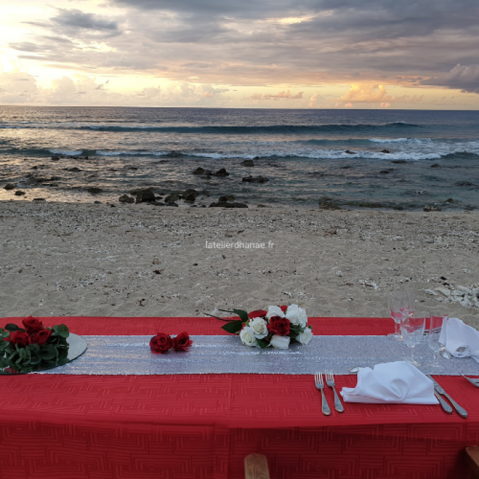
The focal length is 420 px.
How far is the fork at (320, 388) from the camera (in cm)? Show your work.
Edges: (317, 373), (326, 415)
Actual size parallel to the image plane ~ 19.7 cm
Size in the image = sqrt((326 - 317)**2 + (415 - 373)**2) = 43 px
Distance from the camera = focal length * actual size / size in the image = 420 * 19.7 / 43 = 192.4 cm
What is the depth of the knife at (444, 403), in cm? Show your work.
Edges: (434, 392), (451, 413)
Actual size parallel to the image plane ~ 12.0 cm
Size in the image = sqrt((451 - 434)**2 + (413 - 392)**2) = 27 px
Distance from the camera = focal length * actual size / size in the image = 420 * 12.0 / 27 = 186.7 cm
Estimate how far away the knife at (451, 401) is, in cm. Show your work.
Edges: (426, 375), (467, 416)
Actual size parallel to the image plane ~ 24.9 cm
Size in the image = sqrt((467 - 426)**2 + (416 - 375)**2) = 58 px
Distance from the camera = focal length * actual size / size in the image = 420 * 24.9 / 58 = 180.3 cm
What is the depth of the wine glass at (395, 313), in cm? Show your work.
Edges: (395, 292), (395, 340)
Actual size parallel to the image plane ~ 25.5 cm
Size in the image = 340 - 292 = 48 px
Distance from the camera = focal length * actual size / size in the image = 420 * 25.5 / 48 = 223.1 cm
